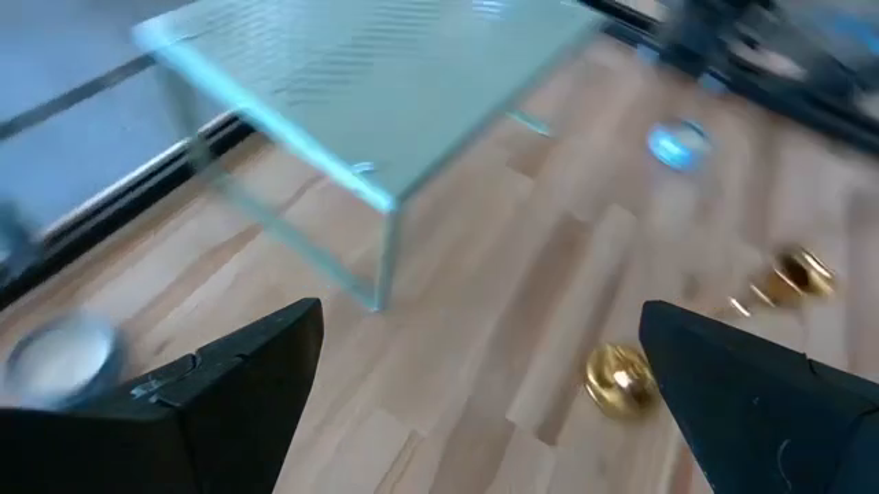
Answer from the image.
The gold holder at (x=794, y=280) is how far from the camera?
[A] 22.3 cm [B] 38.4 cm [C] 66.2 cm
A
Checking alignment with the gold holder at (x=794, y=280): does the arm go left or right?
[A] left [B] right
B
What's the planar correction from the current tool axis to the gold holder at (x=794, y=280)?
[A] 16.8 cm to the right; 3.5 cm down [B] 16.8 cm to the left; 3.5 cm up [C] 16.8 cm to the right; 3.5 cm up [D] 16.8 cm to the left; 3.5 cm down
A
